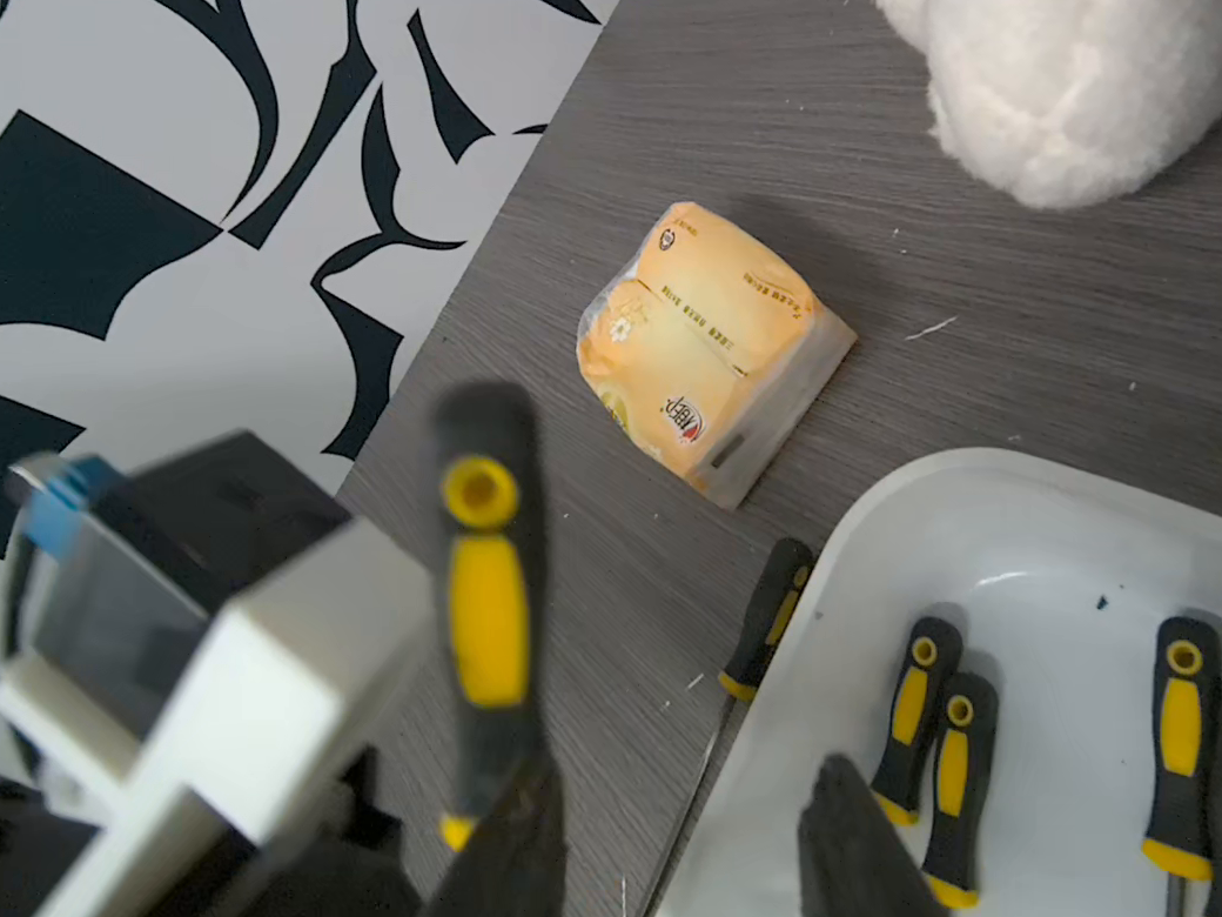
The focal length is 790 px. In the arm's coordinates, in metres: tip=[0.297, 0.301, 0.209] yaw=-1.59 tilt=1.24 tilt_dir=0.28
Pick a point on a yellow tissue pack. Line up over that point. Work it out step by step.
Yellow tissue pack: at (717, 347)
Going straight down, the gripper lands at: (700, 792)
Offset right in the picture ≈ -0.110 m (measured parallel to the ground, though from here the point appears right of the landing spot)
Offset up in the picture ≈ 0.203 m
Picture right, in the arm's axes = (cos(yaw), sin(yaw)) = (cos(-1.59), sin(-1.59)) = (-0.019, -1.000)
Picture up, in the arm's axes = (-sin(yaw), cos(yaw)) = (1.000, -0.019)
Move = offset right × picture right + offset up × picture up = -0.110 × (-0.019, -1.000) + 0.203 × (1.000, -0.019) = (0.205, 0.106) m
New position = tip + move = (0.297, 0.301) + (0.205, 0.106) = (0.502, 0.407) m
Length of the move = √(0.205² + 0.106²) = 0.231 m
Already lined up (within 0.02 m)? 0.231 ≥ 0.02, so no
